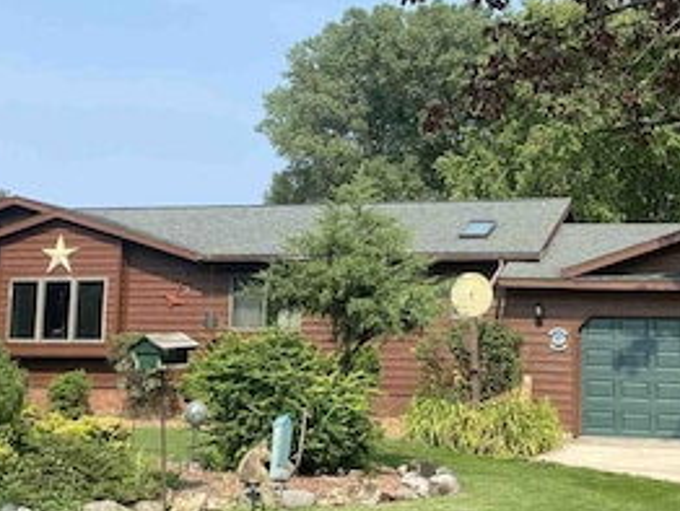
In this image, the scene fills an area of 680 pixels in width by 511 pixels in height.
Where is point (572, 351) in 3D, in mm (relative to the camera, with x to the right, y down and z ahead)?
(4186, 1707, 19742)

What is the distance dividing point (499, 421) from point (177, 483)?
6.41 m

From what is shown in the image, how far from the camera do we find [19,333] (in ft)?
74.3

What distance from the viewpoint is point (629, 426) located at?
63.6 ft

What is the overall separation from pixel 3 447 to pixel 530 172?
24.6 m

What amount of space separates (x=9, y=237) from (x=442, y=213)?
9.24m

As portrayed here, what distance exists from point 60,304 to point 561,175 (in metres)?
16.0

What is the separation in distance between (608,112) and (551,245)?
1707 cm

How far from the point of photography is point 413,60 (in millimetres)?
46087

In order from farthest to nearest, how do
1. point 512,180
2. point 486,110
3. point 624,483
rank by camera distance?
point 512,180
point 624,483
point 486,110

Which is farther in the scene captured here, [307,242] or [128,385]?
[128,385]

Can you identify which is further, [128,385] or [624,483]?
[128,385]

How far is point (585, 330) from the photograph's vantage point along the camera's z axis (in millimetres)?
19828

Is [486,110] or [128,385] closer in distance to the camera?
[486,110]

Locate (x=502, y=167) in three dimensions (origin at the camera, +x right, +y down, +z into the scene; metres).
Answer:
(5.25, -2.89, 35.05)

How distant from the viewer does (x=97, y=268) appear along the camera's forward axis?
2238cm

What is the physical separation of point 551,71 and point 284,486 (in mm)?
7263

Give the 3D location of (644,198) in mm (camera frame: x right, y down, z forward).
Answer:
(9227, -1757, 32836)

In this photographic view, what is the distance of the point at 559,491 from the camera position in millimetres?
12019

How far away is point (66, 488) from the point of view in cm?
1011

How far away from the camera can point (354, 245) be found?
46.1 ft

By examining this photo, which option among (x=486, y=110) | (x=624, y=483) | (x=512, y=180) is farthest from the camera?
(x=512, y=180)

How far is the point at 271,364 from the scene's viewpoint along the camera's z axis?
12271mm
